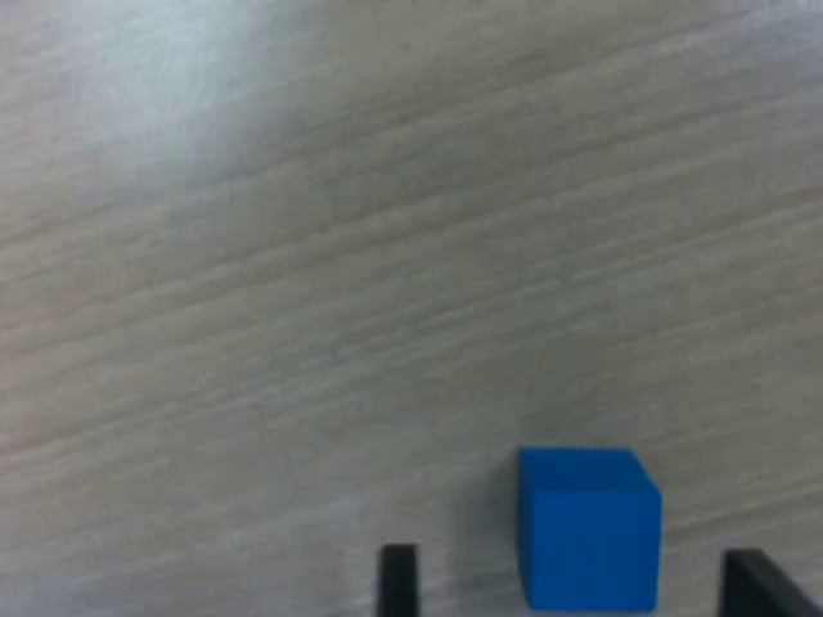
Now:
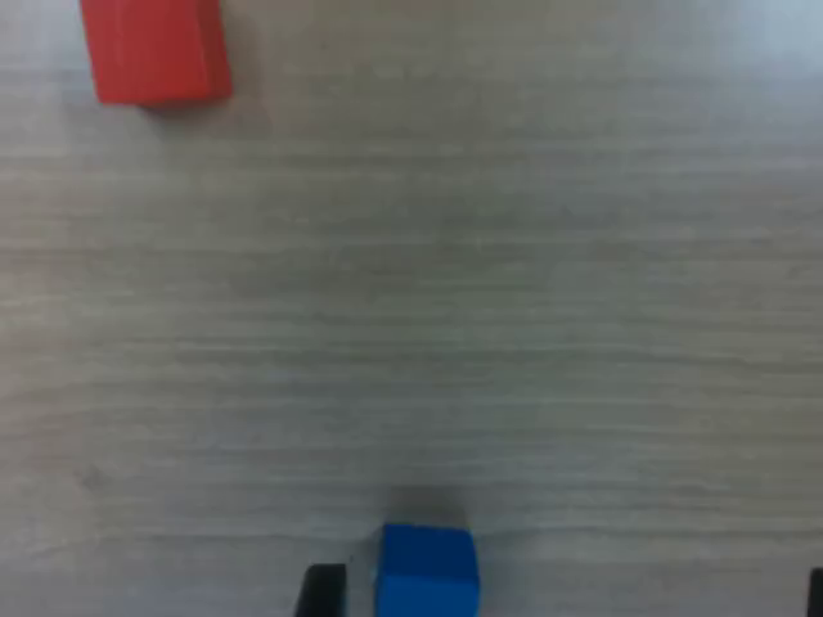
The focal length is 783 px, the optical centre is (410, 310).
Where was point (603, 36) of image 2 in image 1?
out of view
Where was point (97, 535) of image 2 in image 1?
out of view
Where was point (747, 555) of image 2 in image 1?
out of view
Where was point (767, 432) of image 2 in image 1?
out of view
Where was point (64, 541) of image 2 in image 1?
out of view
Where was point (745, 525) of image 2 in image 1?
out of view
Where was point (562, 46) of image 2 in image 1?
out of view
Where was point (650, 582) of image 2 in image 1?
out of view
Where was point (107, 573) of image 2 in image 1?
out of view
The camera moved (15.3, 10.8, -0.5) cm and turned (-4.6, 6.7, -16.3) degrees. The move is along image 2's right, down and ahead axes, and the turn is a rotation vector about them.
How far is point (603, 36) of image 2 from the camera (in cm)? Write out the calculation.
In image 1: out of view, so can't triangulate
Estimated depth ≈ 19.9 cm
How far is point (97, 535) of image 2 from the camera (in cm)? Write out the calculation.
In image 1: out of view, so can't triangulate
Estimated depth ≈ 22.3 cm
